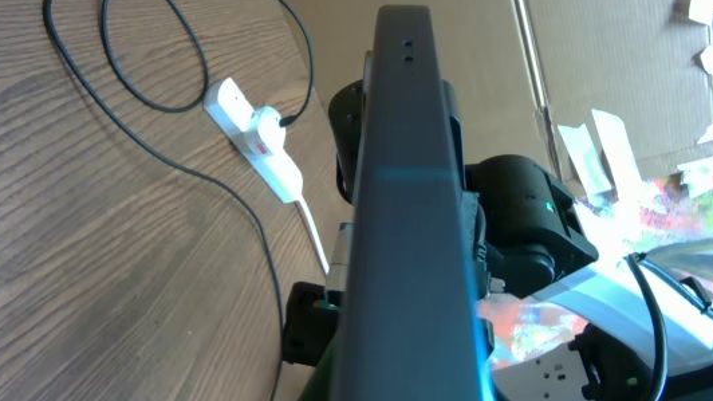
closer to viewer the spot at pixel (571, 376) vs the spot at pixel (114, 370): The spot at pixel (114, 370).
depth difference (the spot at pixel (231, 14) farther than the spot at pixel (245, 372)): 7 in.
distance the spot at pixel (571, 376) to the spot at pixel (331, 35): 29 in.
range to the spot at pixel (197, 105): 21 in.
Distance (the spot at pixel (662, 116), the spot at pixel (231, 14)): 32 in.
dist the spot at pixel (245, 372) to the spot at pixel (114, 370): 7 in.
